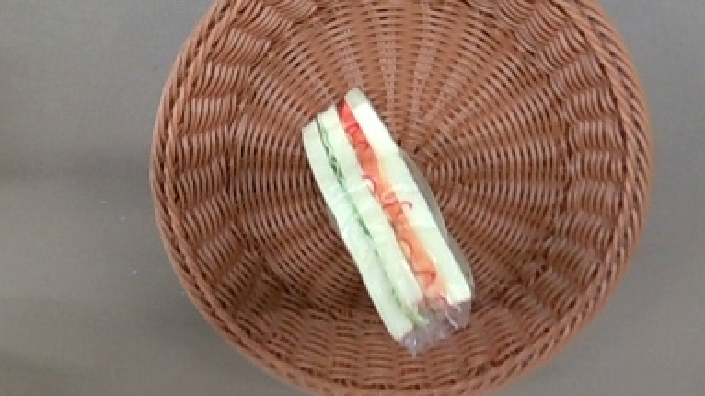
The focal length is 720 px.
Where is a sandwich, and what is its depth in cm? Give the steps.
Pixel: (383, 238)
Edges: (345, 240), (433, 197)
Apparent size = √((433 − 345)² + (240 − 197)²) = 98 px
Physical size ≈ 5.4 cm
Depth = focal length × physical size ÷ apparent size = 720 × 5.4 ÷ 98 = 39.7 cm
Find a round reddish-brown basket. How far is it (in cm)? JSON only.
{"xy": [536, 70], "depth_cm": 44.3}
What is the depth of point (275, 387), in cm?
52.3
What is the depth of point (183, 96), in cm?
40.4
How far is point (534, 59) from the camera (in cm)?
43.9
